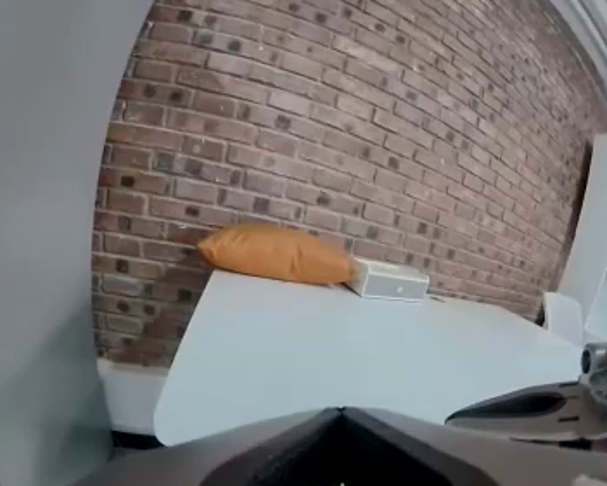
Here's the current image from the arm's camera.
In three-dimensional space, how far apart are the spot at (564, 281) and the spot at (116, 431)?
About 231.5 cm.
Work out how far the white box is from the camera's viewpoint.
Its depth is about 68.6 cm.
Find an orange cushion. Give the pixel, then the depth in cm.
(281, 255), 60.9 cm
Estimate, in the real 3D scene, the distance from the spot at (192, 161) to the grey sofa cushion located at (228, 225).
I can't answer that: there isn't a grey sofa cushion in the photo.
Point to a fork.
I don't see any fork in this image.
